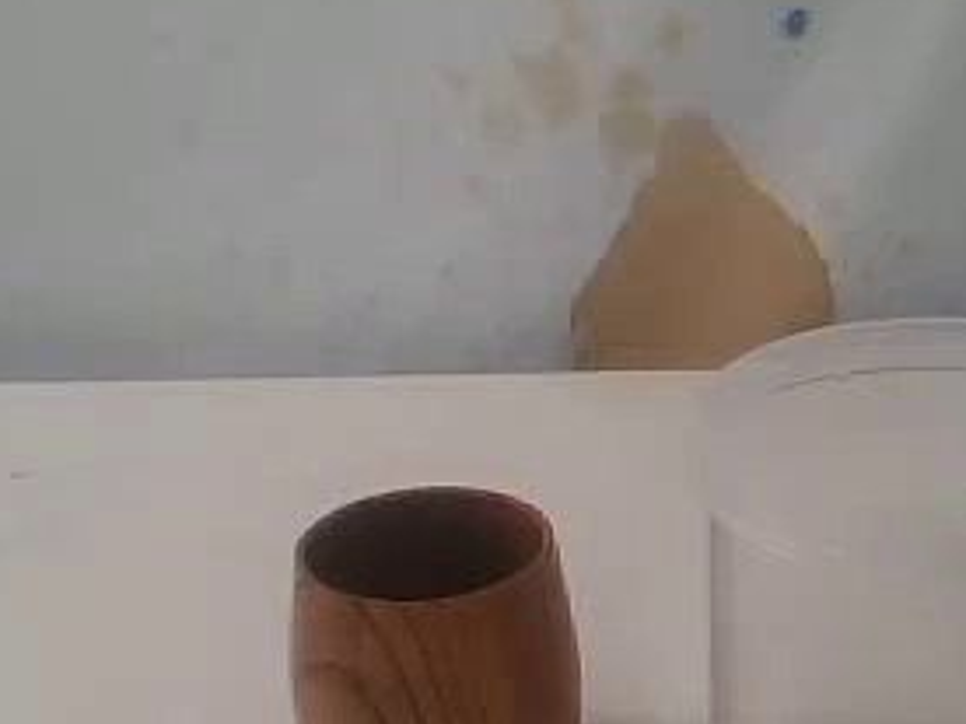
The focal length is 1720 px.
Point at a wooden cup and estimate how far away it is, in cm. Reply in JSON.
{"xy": [435, 669], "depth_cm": 40.4}
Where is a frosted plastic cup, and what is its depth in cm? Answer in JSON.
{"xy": [939, 701], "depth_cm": 32.2}
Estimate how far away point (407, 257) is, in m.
0.718
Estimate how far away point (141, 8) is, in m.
0.660
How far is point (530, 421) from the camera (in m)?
0.675
